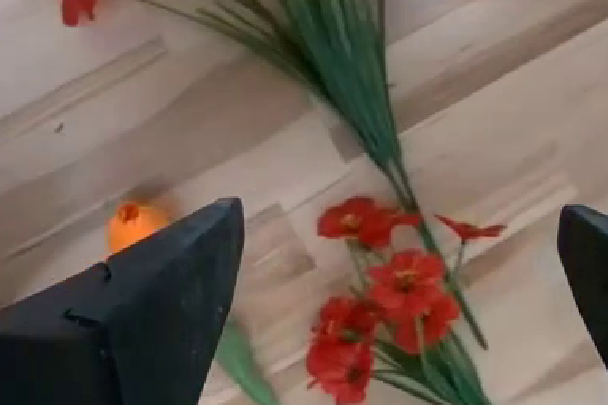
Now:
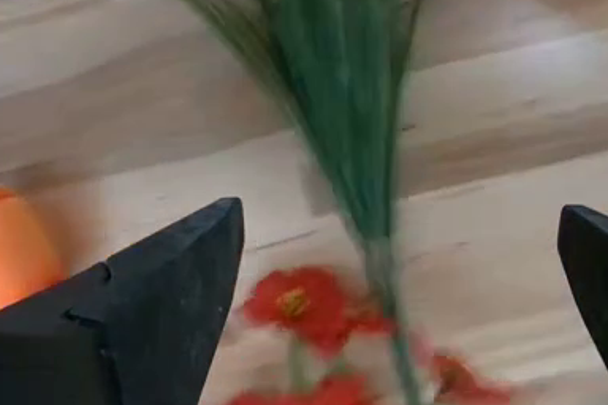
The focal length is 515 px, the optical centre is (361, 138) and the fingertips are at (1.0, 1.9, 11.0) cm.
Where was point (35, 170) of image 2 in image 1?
[143, 187]
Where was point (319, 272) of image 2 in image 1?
[360, 199]
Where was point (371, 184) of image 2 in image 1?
[379, 128]
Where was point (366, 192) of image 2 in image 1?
[377, 135]
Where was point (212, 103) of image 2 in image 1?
[261, 102]
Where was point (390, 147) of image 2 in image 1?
[387, 99]
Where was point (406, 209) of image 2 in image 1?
[406, 138]
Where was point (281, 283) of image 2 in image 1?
[337, 213]
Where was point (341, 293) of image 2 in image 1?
[378, 207]
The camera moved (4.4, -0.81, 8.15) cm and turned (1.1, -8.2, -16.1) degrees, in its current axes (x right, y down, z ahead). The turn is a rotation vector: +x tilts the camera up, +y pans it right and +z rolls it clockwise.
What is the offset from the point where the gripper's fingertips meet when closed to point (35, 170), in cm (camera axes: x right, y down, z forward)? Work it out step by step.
In image 1: (143, 187)
Lens distortion: small
Corrected for the turn = (143, 187) rotated by (-1.1, 8.2, 16.1) degrees = (218, 145)
Shift in x = 218 − 35 = 183 px
Pixels from centre = 218 − 361 = -143 px
Depth = (focal length × move right − pixels from centre × move ahead) ÷ shift = (515 × 4.4 − (-143) × 8.15) ÷ 183 = (2266 − (-1165.45)) ÷ 183 = 3431.45 ÷ 183 = 18.8 cm
Right of the camera ≈ -12.1 cm
Down from the camera ≈ 1.2 cm
Offset = (right, down, depth) − fingertips = (-12.1, 1.2, 18.8) − (1.0, 1.9, 11.0) = (-13.1, -0.7, 7.8) cm
Between the fingers? no
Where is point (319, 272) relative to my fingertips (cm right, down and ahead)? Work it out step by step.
In image 1: (360, 199)
Lens distortion: small
Corrected for the turn = (360, 199) rotated by (-1.1, 8.2, 16.1) degrees = (415, 217)
Shift in x = 415 − 319 = 96 px
Pixels from centre = 415 − 361 = 54 px
Depth = (focal length × move right − pixels from centre × move ahead) ÷ shift = (515 × 4.4 − 54 × 8.15) ÷ 96 = (2266 − 440.1) ÷ 96 = 1825.9 ÷ 96 = 19.0 cm
Right of the camera = (x − centre x) × depth ÷ focal length = (319 − 361) × 19.0 ÷ 515 = -1.5 cm
Down from the camera = (y − centre y) × depth ÷ focal length = (272 − 138) × 19.0 ÷ 515 = 4.9 cm
Offset = (right, down, depth) − fingertips = (-1.5, 4.9, 19.0) − (1.0, 1.9, 11.0) = (-2.5, 3.0, 8.0) cm
Between the fingers? no
